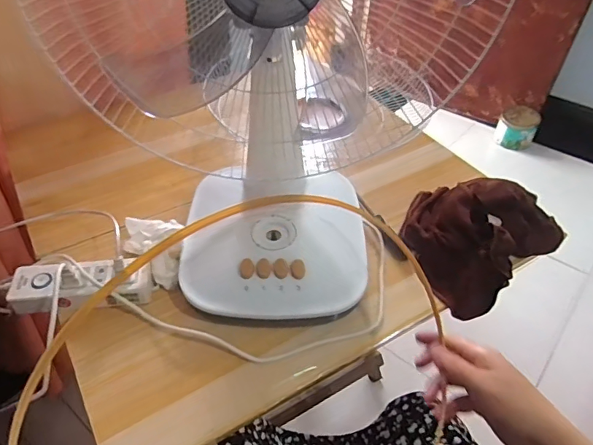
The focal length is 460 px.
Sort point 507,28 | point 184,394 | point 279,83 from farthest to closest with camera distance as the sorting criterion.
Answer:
point 507,28, point 279,83, point 184,394

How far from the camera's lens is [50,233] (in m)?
0.67

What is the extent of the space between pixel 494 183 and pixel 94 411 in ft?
1.95

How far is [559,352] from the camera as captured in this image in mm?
1228

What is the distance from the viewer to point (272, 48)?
508 millimetres

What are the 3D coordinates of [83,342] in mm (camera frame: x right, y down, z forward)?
(-256, 144, 546)

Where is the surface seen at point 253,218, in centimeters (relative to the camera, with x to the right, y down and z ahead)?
(-5.8, -0.5, 61.8)

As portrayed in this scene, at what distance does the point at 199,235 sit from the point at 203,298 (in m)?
0.09

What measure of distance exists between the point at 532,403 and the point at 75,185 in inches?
27.87

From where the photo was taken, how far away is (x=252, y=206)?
0.63m

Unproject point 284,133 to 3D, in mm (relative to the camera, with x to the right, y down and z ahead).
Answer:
(-17, -117, 614)

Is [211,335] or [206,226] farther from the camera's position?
[206,226]

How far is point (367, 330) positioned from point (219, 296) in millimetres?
186

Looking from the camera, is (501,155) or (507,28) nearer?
(507,28)

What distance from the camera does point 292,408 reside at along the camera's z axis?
997mm

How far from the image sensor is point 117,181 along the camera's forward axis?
0.77 m

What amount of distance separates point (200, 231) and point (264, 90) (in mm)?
197

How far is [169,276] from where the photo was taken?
607 millimetres

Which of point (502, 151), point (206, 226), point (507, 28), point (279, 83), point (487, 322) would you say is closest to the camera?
point (279, 83)

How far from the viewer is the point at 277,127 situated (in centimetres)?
60.7

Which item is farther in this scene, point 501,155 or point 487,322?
point 501,155

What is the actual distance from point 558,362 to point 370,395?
0.52 m

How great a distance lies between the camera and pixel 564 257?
1.91 metres
